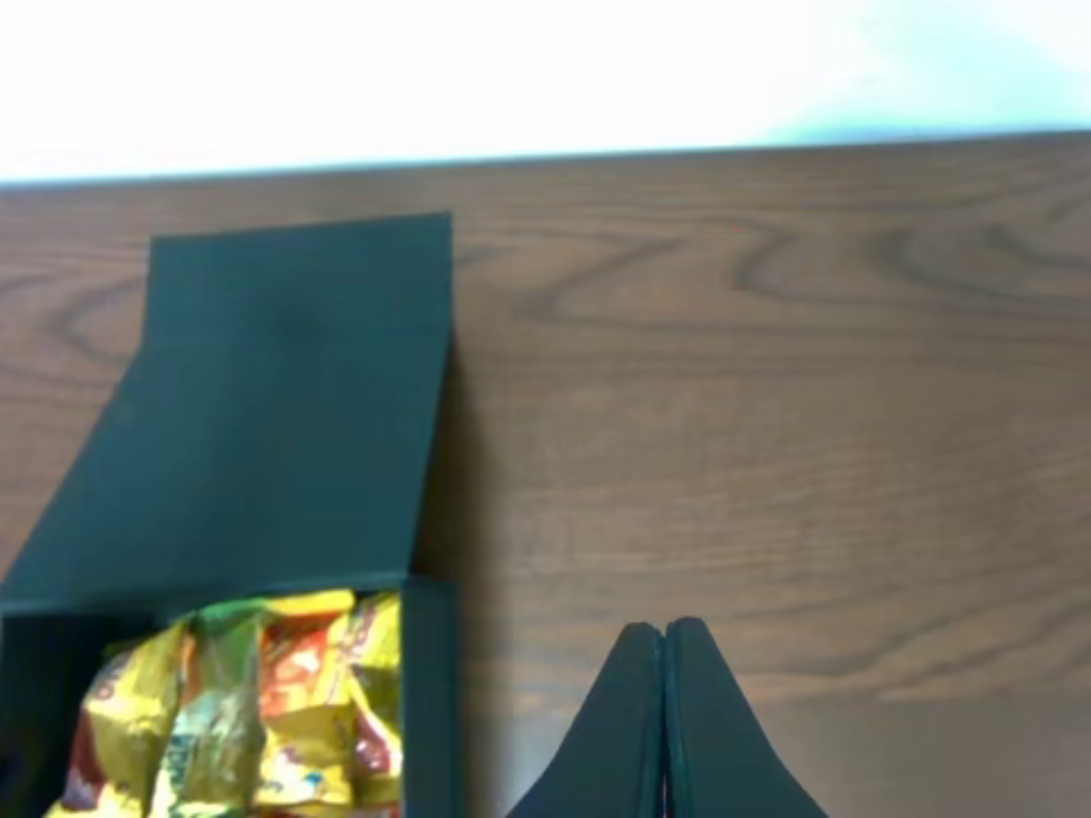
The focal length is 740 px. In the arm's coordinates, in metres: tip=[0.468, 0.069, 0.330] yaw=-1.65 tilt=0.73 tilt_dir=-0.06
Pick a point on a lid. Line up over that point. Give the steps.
Lid: pixel (242, 487)
Going straight down, the gripper lands at: (667, 641)
Offset right in the image ≈ -0.224 m
Offset up in the image ≈ 0.077 m
Image right, in the arm's axes = (cos(yaw), sin(yaw)) = (cos(-1.65), sin(-1.65)) = (-0.079, -0.997)
Image up, in the arm's axes = (-sin(yaw), cos(yaw)) = (0.997, -0.079)
Move = offset right * image right + offset up * image up = -0.224 * (-0.079, -0.997) + 0.077 * (0.997, -0.079) = (0.094, 0.217) m
New position = tip + move = (0.468, 0.069) + (0.094, 0.217) = (0.562, 0.286) m
Distance to move = sqrt(0.094^2 + 0.217^2) = 0.236 m
Lined up already (within 0.02 m)? 0.236 >= 0.02, so no
